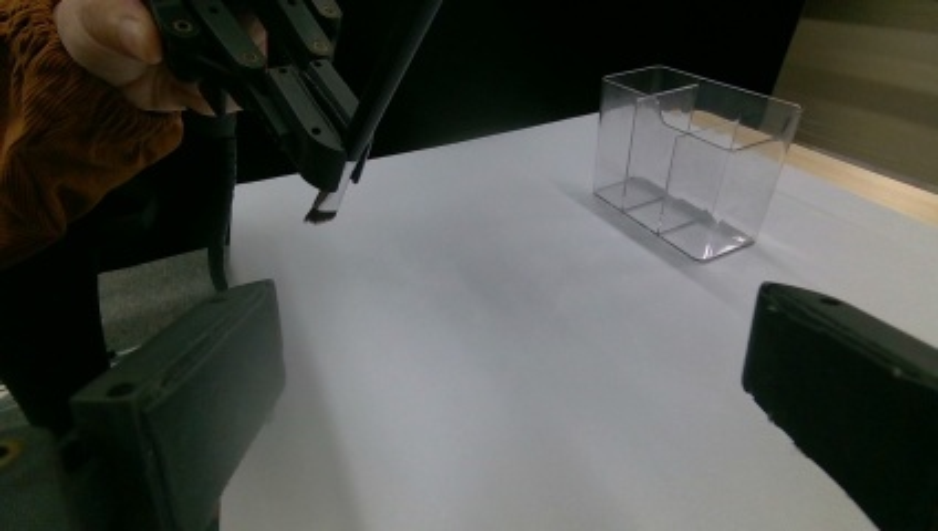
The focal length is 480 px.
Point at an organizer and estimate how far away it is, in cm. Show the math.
Location: (678, 173)
Endpoints: (597, 138), (773, 189)
Apparent size = √((773 - 597)² + (189 - 138)²) = 183 px
True size ≈ 13.1 cm
Depth = focal length × true size / apparent size = 480 × 13.1 / 183 = 34.4 cm
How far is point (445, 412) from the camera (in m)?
0.25
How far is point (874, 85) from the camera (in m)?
1.26
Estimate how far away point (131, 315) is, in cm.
143.0
